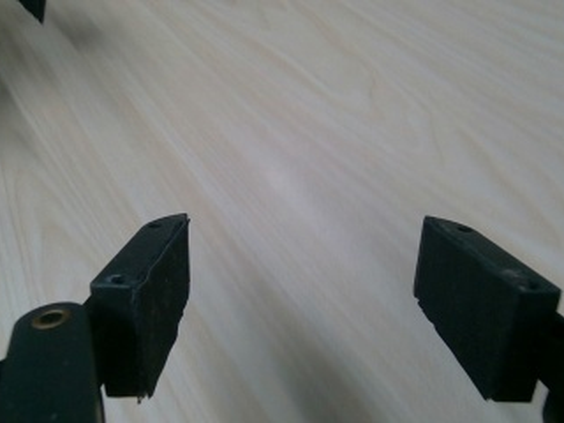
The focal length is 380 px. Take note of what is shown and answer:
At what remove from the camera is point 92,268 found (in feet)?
0.528

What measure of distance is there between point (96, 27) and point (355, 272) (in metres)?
0.242

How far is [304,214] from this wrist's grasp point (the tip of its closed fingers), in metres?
0.058

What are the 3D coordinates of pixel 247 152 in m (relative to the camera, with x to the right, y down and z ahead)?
(-0.017, -0.029, 0.190)

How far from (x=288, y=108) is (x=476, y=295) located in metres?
0.150

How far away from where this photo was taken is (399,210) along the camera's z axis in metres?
0.169

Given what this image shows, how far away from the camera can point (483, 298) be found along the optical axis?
76 millimetres

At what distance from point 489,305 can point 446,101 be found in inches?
6.09

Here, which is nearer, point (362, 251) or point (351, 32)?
point (362, 251)

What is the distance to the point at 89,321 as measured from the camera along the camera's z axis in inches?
2.44

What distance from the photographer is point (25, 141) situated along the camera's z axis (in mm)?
204

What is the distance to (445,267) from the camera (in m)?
0.089

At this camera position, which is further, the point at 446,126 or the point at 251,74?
the point at 251,74

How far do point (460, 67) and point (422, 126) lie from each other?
5.1 cm

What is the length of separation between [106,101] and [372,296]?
0.180m

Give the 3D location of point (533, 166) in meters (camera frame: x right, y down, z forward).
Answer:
(0.113, -0.020, 0.177)

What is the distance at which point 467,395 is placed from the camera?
0.130 metres

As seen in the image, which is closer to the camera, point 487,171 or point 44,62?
point 487,171

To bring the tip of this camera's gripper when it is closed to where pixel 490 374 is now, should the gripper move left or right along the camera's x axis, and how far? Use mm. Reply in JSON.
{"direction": "right", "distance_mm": 35}

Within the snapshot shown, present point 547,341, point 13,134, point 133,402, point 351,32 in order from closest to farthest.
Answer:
1. point 547,341
2. point 133,402
3. point 13,134
4. point 351,32

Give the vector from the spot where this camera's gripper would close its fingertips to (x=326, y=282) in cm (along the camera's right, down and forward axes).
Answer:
(1.4, 2.2, 4.0)

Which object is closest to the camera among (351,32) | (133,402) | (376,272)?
(133,402)

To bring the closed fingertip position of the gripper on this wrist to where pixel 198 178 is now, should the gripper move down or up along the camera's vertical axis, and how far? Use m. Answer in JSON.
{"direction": "up", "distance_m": 0.022}

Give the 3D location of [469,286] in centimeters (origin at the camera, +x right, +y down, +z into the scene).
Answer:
(3.9, 1.5, 8.0)

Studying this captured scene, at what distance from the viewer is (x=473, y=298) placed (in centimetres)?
7.9

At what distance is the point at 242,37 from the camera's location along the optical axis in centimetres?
24.0

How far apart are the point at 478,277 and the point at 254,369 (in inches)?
3.48
